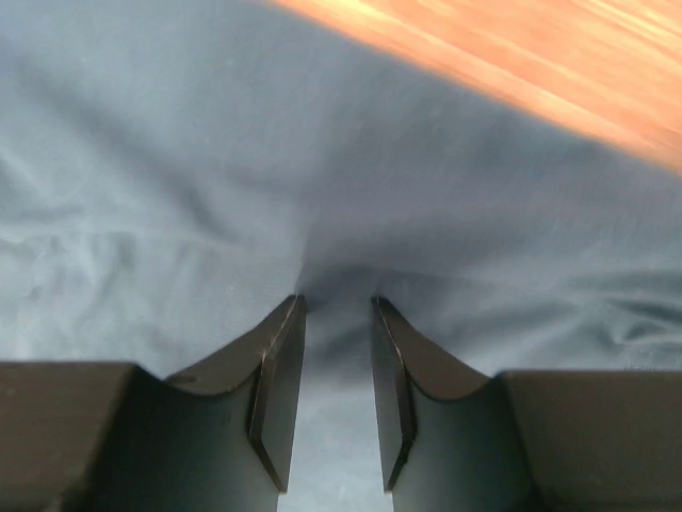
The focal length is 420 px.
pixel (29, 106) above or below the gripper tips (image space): Above.
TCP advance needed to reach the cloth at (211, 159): 36 mm.
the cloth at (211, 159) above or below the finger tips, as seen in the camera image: Above.
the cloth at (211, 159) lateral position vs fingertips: Left 43 mm.
